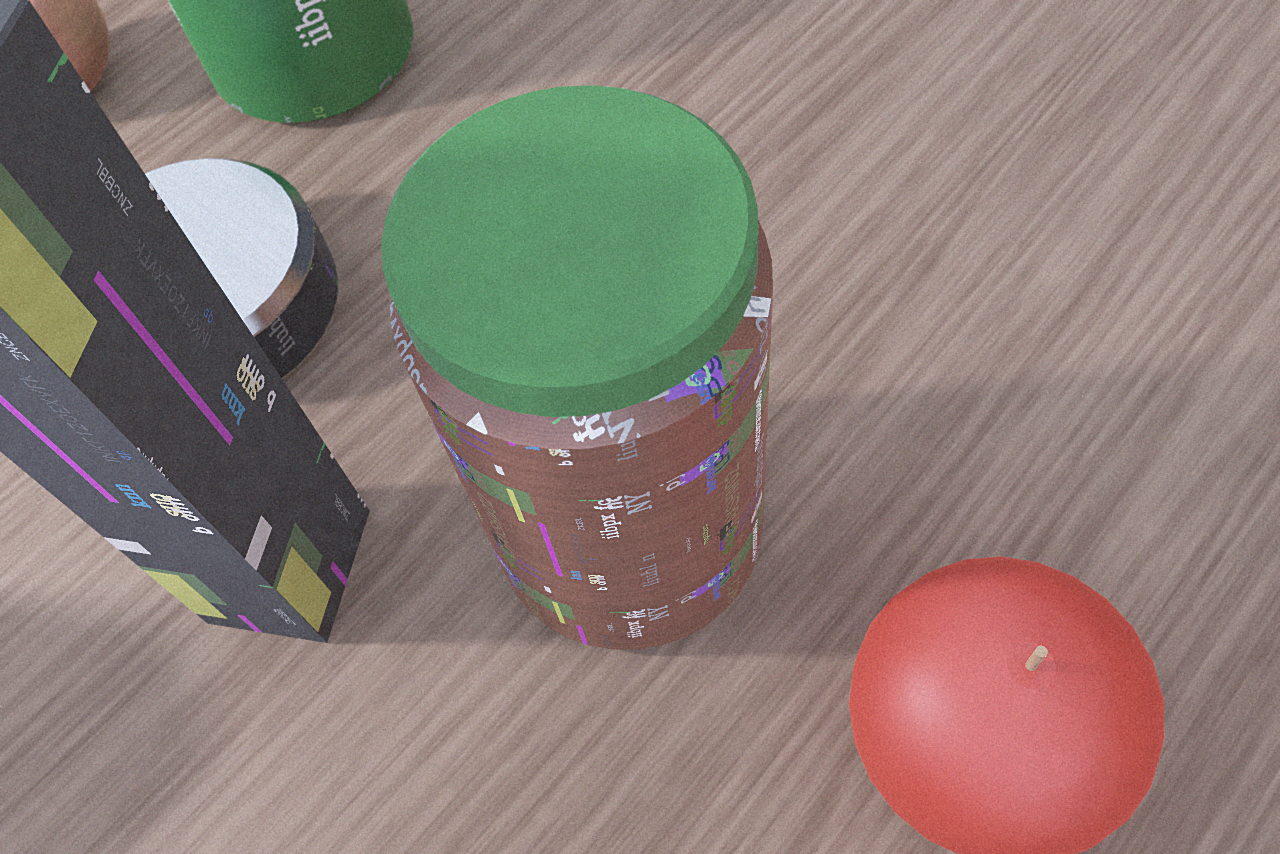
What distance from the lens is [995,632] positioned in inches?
10.36

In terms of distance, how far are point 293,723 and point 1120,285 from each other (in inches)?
11.65

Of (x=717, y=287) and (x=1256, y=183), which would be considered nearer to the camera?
(x=717, y=287)

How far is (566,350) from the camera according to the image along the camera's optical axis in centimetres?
21.1

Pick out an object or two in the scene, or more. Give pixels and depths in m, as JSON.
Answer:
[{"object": "jar", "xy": [593, 352], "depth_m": 0.210}]

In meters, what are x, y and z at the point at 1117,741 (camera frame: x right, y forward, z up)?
(0.105, 0.255, -0.069)

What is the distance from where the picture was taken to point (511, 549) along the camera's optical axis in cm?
28.8

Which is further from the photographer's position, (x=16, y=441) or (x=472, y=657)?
(x=472, y=657)

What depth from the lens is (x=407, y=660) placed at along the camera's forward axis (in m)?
0.341

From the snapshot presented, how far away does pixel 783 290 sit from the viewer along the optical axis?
39.4cm

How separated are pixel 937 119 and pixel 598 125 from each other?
229mm

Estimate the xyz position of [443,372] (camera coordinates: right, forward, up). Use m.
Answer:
(-0.038, 0.222, 0.010)

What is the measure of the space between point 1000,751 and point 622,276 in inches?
5.27

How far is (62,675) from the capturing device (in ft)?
1.137

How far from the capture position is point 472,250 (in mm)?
223

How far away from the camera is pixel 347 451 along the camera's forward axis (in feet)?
1.235

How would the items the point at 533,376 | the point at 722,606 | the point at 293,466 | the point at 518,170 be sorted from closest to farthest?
the point at 533,376
the point at 518,170
the point at 293,466
the point at 722,606

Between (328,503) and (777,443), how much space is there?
0.453 ft
